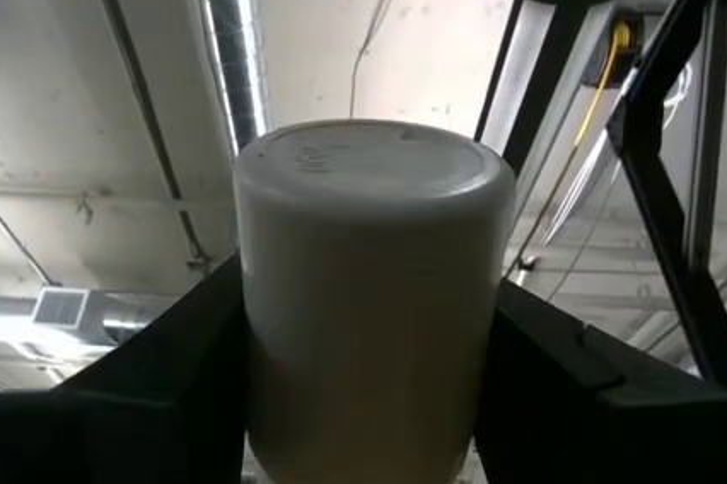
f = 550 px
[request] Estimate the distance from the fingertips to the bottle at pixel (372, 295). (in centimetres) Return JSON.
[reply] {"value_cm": 4.1}
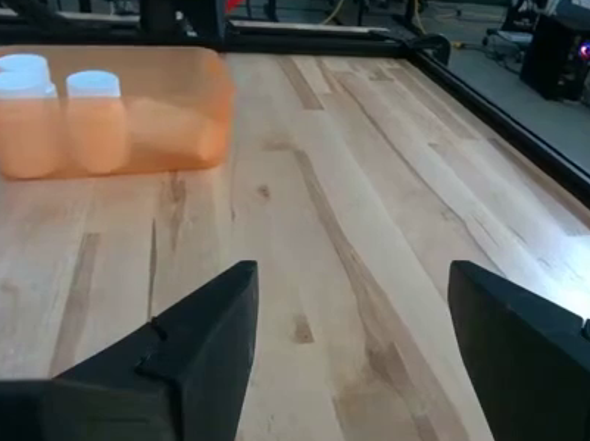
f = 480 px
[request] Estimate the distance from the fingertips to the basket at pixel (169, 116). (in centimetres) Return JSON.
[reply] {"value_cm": 31.0}
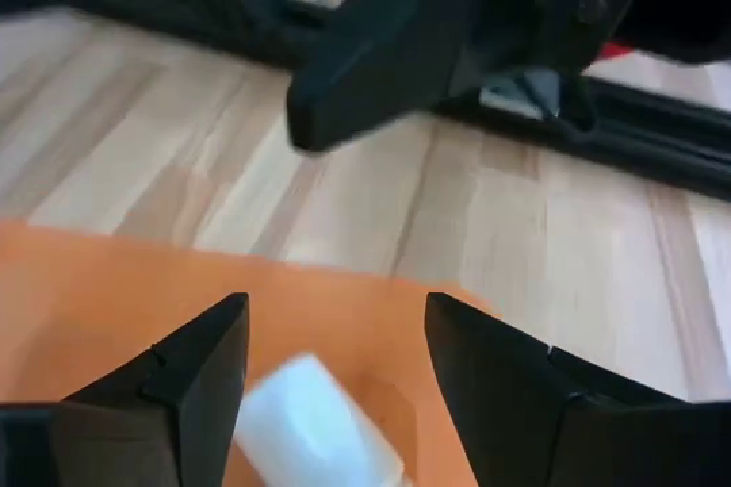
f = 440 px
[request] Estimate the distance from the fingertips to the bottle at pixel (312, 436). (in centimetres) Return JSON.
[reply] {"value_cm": 5.3}
